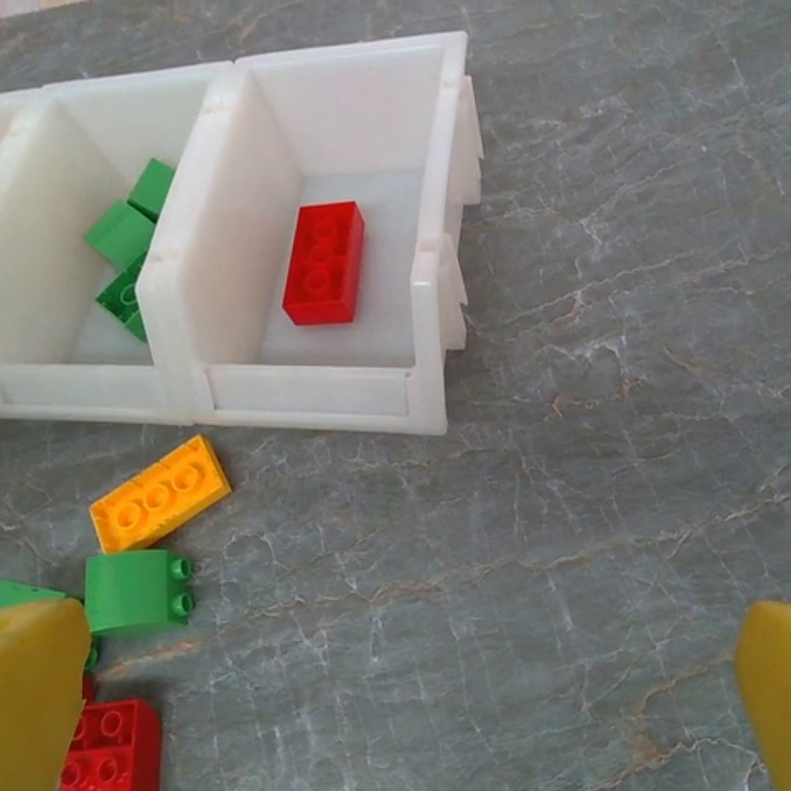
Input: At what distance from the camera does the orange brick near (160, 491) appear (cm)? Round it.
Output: The camera is separated from the orange brick near (160, 491) by 31 cm.
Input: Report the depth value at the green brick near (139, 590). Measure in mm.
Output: Relative to the camera, the green brick near (139, 590) sits at a depth of 273 mm.
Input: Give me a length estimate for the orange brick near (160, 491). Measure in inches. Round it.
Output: End to end, the orange brick near (160, 491) spans about 3 in.
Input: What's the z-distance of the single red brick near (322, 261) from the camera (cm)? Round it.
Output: Along the camera's viewing axis, the single red brick near (322, 261) is 33 cm out.
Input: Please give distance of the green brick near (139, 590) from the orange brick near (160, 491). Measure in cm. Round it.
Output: The vector from the green brick near (139, 590) to the orange brick near (160, 491) has a length of 5 cm.
